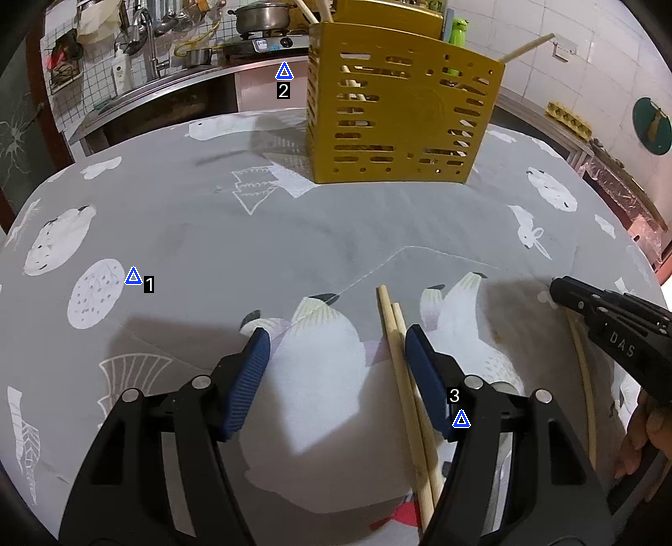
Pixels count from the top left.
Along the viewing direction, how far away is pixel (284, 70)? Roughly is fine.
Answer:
Approx. 32 inches.
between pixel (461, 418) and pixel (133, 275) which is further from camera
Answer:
Pixel (133, 275).
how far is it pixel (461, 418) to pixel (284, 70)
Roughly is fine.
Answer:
Approx. 45 inches.
